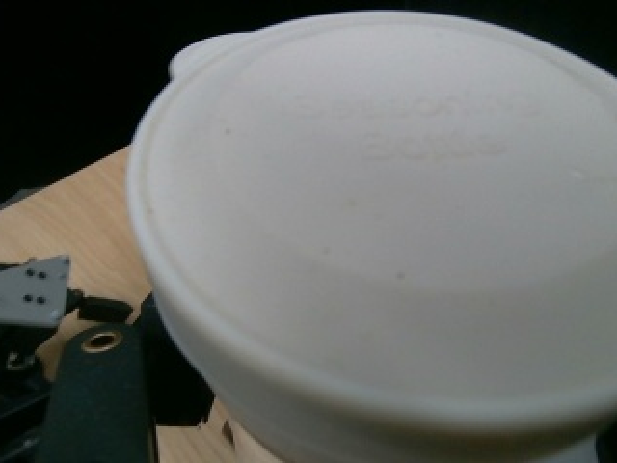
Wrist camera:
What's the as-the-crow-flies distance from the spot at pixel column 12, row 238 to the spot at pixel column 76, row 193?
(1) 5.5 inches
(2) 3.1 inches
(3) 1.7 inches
(2) 3.1 inches
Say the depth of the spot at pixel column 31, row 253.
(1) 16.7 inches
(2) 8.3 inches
(1) 16.7 inches
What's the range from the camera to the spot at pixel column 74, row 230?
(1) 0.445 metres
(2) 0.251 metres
(1) 0.445 metres
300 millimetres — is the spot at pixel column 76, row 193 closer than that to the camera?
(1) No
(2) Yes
(1) No
